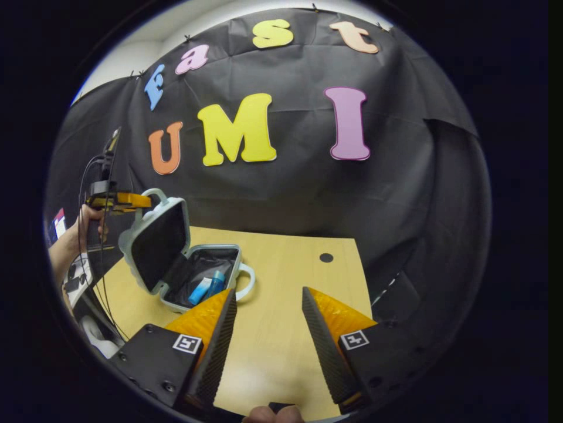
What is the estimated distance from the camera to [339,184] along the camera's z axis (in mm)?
739

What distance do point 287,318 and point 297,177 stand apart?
577 mm

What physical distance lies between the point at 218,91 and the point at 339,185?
683mm

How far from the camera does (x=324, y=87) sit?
0.58m

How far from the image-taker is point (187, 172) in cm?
85.4

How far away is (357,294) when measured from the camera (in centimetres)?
51.7

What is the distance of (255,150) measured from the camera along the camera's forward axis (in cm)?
75.0

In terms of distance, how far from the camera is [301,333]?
403mm

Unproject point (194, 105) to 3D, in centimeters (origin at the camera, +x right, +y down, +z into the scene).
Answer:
(-37.8, -56.5, 69.5)

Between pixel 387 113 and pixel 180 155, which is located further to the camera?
pixel 180 155

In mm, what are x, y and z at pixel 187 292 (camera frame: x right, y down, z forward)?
(-297, 286, 508)

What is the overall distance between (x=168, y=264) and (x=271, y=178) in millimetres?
540

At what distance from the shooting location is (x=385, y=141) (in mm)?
626

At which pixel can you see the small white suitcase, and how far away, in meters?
(167, 294), 0.467 meters

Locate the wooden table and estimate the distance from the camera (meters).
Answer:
(290,329), 0.419 meters

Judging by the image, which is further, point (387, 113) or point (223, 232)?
point (223, 232)

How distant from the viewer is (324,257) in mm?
708

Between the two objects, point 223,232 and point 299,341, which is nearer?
point 299,341

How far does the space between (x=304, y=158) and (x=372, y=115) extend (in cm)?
34.6
